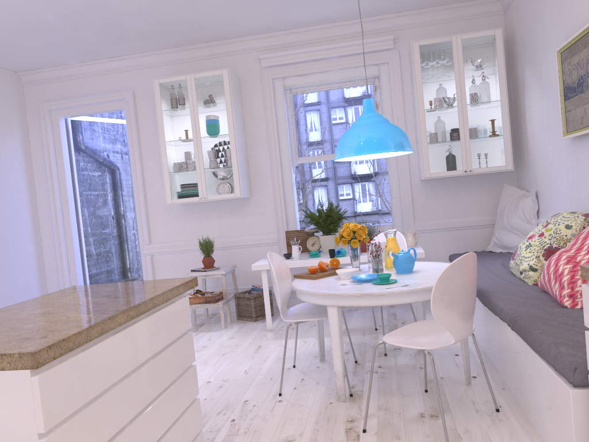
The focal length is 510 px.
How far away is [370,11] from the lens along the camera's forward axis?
5027 millimetres

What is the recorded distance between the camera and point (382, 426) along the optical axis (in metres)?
2.53

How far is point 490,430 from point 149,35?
4576 millimetres

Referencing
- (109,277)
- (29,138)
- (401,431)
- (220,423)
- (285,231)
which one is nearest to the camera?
(401,431)

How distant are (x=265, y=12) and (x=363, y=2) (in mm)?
923

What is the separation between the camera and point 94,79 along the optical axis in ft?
19.0

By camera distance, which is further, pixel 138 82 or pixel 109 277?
pixel 109 277

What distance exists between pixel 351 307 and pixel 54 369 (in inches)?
162

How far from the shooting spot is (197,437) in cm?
229

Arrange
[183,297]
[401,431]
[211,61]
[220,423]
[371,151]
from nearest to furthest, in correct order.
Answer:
[183,297]
[401,431]
[220,423]
[371,151]
[211,61]

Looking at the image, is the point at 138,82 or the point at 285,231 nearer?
the point at 285,231

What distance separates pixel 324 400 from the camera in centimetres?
293

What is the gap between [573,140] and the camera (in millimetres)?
3554

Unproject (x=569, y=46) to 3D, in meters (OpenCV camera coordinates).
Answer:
(1.79, -1.13, 3.31)

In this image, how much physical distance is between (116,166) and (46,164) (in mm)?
945

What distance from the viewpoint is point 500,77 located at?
4.70 m

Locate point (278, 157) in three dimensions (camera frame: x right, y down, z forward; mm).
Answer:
(-177, -678, 5494)

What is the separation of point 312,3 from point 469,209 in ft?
8.31

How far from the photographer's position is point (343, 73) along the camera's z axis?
5.36 m

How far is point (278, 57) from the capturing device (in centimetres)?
535

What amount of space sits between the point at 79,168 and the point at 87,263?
1174mm

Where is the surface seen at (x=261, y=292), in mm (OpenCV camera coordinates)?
(-332, 719, 5123)

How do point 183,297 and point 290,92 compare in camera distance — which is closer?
point 183,297
